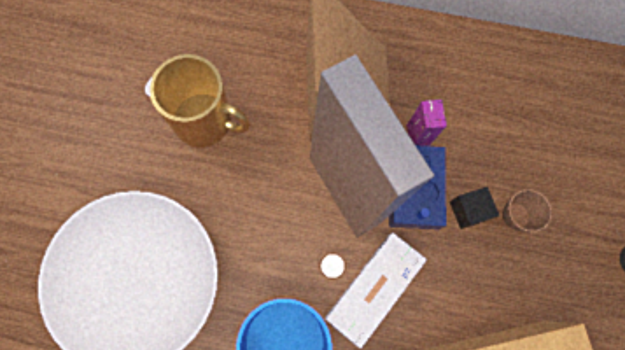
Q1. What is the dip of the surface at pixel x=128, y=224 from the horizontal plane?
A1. 32°

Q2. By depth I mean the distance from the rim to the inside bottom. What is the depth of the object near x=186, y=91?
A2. 9.3 centimetres

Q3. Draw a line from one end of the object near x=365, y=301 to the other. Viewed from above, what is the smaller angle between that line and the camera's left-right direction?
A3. 51°

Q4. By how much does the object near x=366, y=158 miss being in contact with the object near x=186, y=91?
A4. 7.2 centimetres

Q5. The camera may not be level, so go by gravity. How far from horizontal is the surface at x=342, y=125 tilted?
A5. 89°

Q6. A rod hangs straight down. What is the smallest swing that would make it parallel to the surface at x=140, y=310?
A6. 89°

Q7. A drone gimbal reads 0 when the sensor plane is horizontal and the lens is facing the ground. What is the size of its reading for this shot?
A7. 14°

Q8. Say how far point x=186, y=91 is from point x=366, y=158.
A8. 30.3 centimetres

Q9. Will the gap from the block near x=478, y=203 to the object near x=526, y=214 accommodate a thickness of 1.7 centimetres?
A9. no

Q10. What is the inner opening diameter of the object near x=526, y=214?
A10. 4.4 centimetres

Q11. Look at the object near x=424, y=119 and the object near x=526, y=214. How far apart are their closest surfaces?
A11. 10.5 centimetres

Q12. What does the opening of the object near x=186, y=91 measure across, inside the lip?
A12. 6.7 centimetres

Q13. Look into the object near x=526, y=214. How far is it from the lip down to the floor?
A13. 3.7 centimetres

